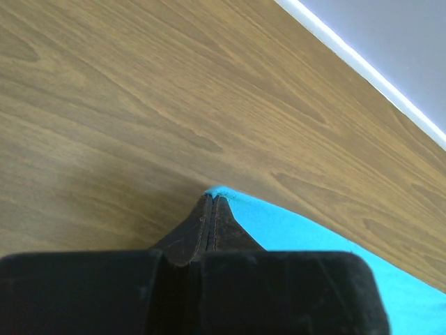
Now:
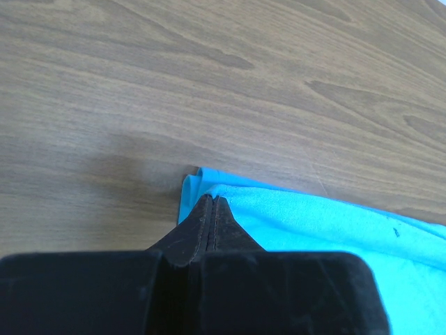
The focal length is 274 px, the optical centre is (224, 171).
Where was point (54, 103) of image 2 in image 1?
[7, 156]
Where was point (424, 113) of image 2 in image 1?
[384, 218]
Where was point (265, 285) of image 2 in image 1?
on the gripper
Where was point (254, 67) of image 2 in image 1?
[223, 151]
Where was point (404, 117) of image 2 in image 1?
[363, 220]
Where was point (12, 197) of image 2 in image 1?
out of view
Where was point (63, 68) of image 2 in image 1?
[28, 123]
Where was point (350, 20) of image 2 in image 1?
[325, 122]
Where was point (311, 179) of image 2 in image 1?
hidden
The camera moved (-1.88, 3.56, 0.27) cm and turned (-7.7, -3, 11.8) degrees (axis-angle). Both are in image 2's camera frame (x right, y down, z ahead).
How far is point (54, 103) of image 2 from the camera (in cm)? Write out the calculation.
Match in image 1: (7, 156)
Lens distortion: small
Without the rotation = (7, 156) rotated by (7.7, 3, -11.8) degrees = (26, 162)
Disparity in y = 162 - 103 = 59 px
Pixels from centre = 162 - 171 = -9 px
Depth = (focal length * move down - pixels from centre * move ahead) / disparity = (274 * 3.56 - (-9) * 0.27) / 59 = (975.44 - (-2.43)) / 59 = 977.87 / 59 = 16.6 cm
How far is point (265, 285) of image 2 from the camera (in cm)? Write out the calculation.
Match in image 1: it moves with the camera, so can't triangulate
Depth: about 3.2 cm
